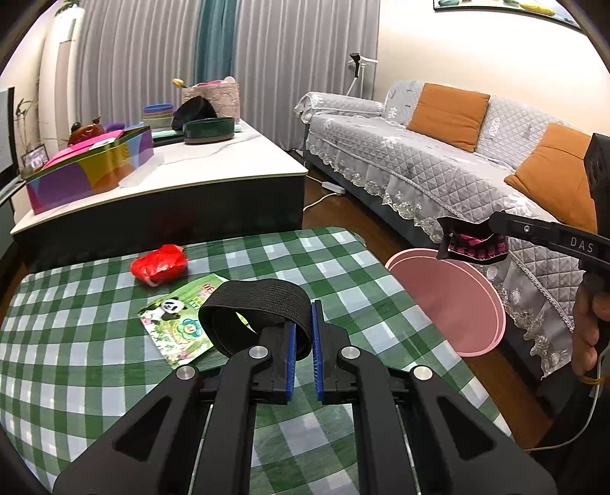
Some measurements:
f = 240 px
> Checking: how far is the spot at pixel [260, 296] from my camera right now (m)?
0.11 metres from the camera.
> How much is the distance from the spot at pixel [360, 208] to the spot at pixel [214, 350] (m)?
About 1.09 metres, straight-line.
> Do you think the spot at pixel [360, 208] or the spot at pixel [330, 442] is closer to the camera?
The spot at pixel [330, 442] is closer.
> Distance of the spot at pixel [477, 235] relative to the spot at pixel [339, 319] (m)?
Roughly 0.17 metres in a straight line.
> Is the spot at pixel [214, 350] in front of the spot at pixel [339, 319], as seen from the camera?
yep
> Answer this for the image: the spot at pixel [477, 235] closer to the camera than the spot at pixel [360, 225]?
yep
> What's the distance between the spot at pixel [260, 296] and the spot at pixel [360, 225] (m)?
Estimated: 0.97 metres.
